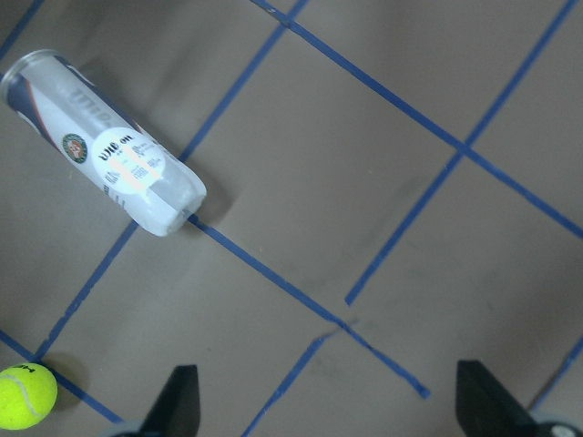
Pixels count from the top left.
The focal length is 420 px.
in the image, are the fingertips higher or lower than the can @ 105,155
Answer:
lower
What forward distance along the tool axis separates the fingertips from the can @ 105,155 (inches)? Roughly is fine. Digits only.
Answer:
10
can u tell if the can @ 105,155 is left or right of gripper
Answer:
left
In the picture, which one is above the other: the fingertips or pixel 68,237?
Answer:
pixel 68,237
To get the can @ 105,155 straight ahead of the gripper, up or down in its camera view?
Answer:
up
